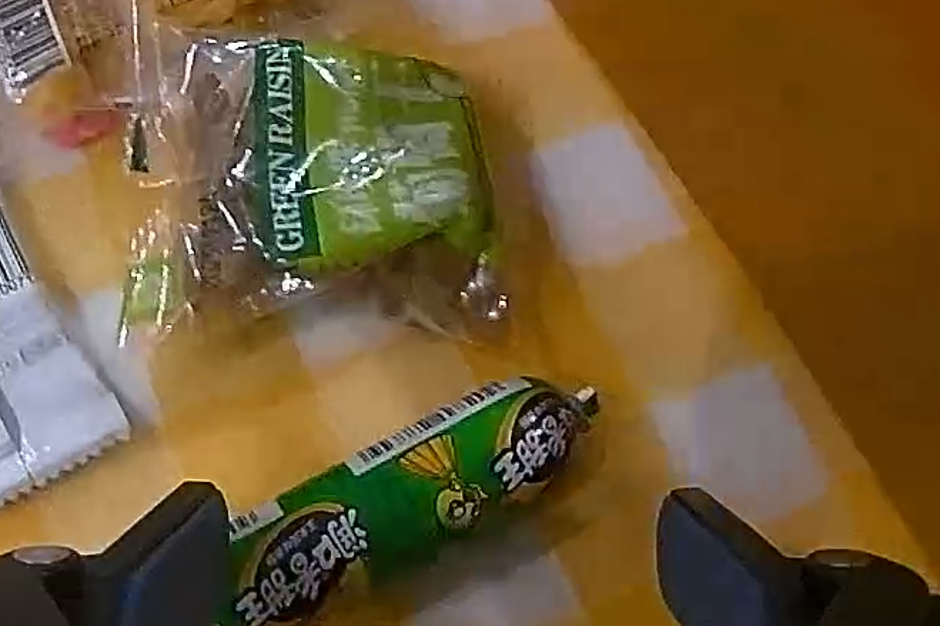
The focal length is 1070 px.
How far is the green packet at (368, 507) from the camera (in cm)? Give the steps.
Physical size ≈ 2.1 cm
Endpoints: (344, 461), (404, 572)
Size in pixels = √((404 − 344)² + (572 − 461)²) = 126 px
Distance = focal length × physical size / size in pixels = 1070 × 2.1 / 126 = 17.8 cm
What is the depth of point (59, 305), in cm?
20.1
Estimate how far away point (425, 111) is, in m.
0.20
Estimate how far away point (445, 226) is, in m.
0.19
